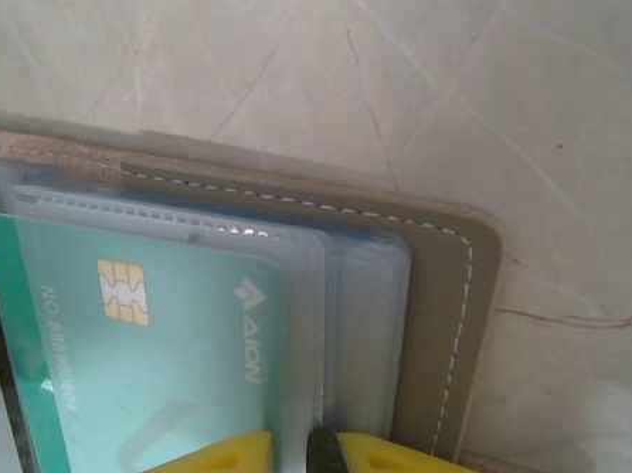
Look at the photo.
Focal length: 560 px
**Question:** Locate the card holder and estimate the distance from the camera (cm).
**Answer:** <432, 319>, 8.0 centimetres

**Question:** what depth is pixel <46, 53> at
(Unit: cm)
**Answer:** 8.9 centimetres

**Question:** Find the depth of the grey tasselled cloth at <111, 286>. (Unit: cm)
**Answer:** not in frame

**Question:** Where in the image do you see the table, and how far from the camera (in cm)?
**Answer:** <444, 36>, 6.7 centimetres

